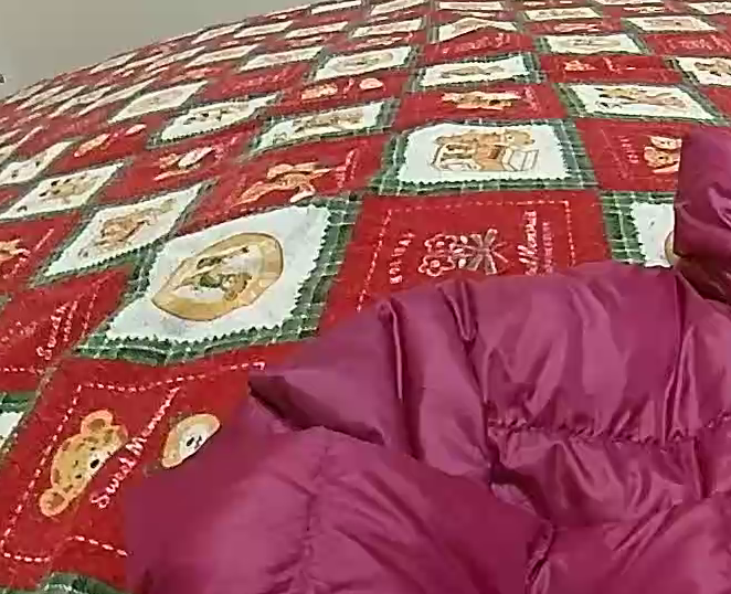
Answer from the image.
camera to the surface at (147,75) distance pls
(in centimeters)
Estimated at 78.9 cm.
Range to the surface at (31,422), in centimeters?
Roughly 22.2 cm from the viewpoint.
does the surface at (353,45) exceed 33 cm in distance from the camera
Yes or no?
Yes.
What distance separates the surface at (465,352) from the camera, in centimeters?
15.2 cm or so.
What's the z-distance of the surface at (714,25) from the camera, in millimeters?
578 mm from the camera.
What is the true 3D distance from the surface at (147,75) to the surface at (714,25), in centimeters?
I get 63.9 cm.
